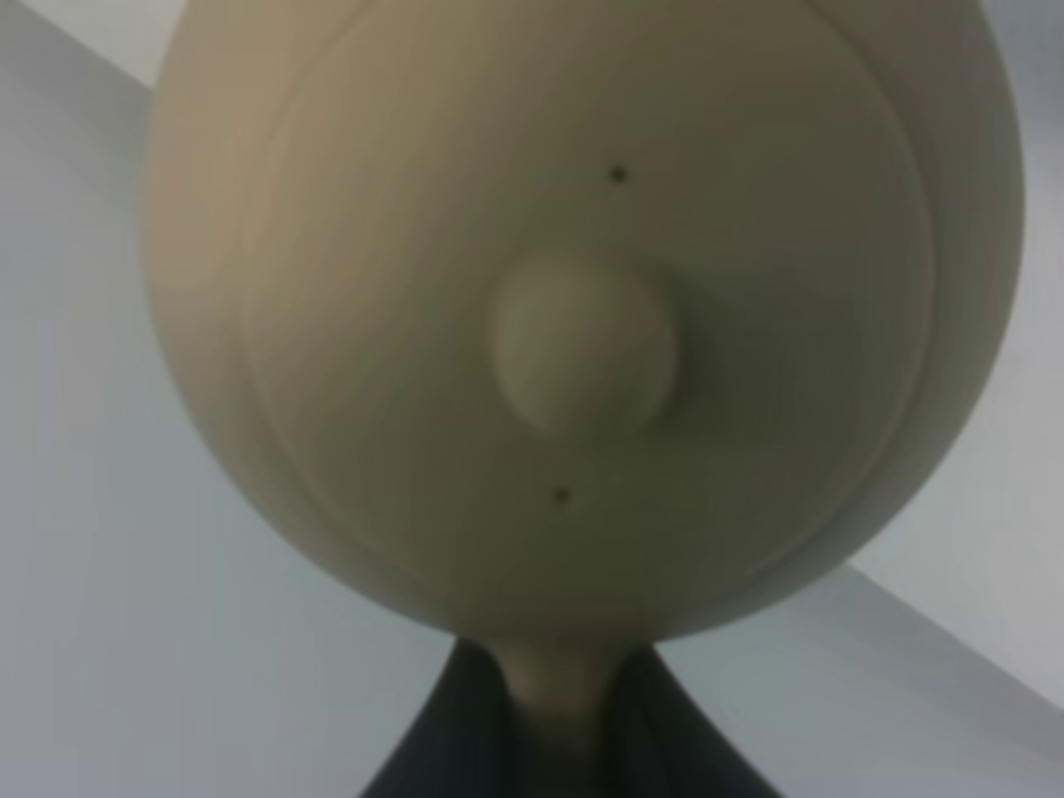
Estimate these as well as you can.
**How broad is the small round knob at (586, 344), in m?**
About 0.016 m across.

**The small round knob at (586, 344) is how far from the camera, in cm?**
Around 8.7 cm.

